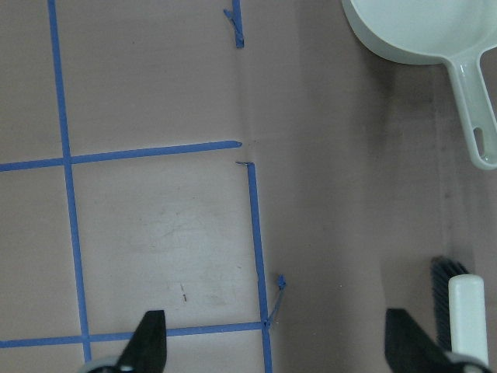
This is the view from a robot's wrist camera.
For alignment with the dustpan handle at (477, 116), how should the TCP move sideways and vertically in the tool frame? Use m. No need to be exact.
right 0.22 m, up 0.11 m

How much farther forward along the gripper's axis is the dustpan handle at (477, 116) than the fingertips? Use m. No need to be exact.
about 0.23 m

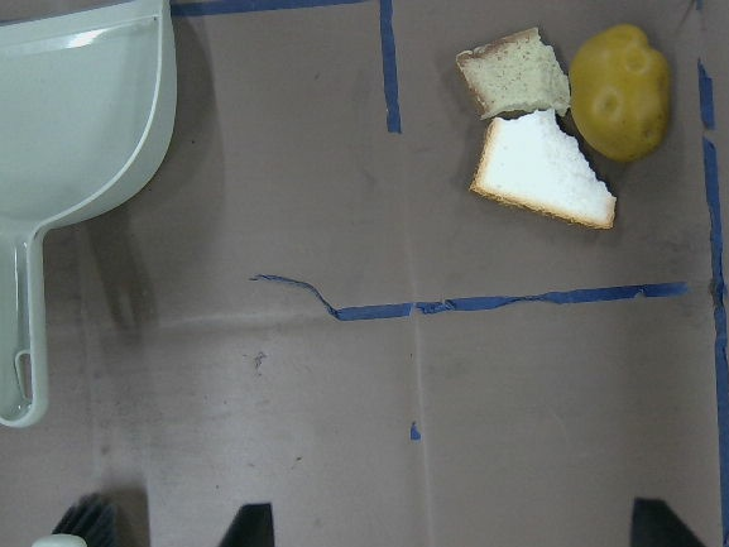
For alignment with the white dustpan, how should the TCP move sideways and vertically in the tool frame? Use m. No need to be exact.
left 0.25 m, up 0.19 m

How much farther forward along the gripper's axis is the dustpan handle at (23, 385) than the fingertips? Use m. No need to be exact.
about 0.21 m

